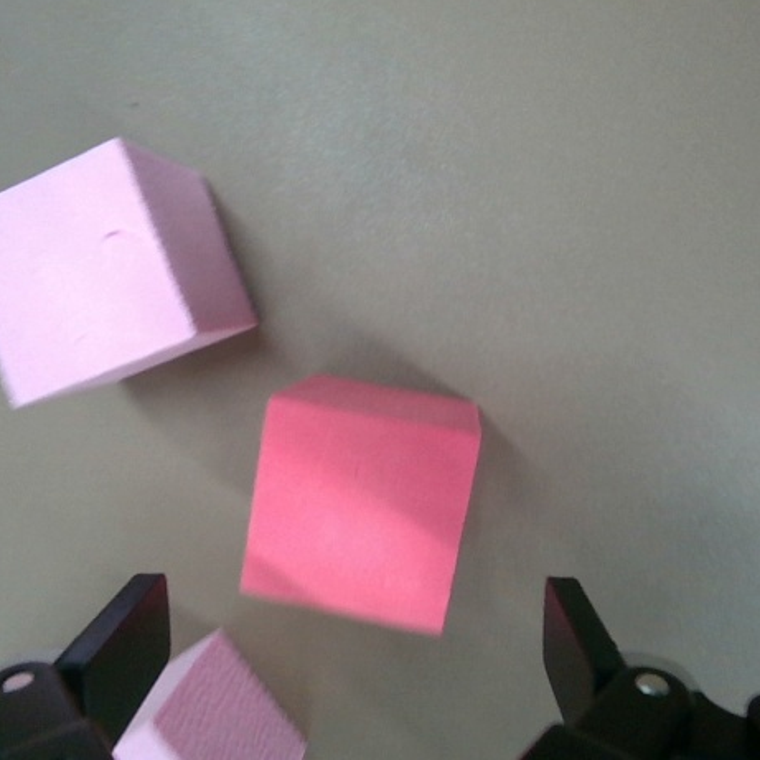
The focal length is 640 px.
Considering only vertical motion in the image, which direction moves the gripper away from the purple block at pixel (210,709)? Up
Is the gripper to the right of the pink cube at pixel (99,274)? Yes
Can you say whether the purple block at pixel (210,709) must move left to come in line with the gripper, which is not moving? No
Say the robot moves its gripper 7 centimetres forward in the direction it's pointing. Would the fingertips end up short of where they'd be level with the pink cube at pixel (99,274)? No
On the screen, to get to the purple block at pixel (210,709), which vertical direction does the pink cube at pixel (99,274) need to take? Down
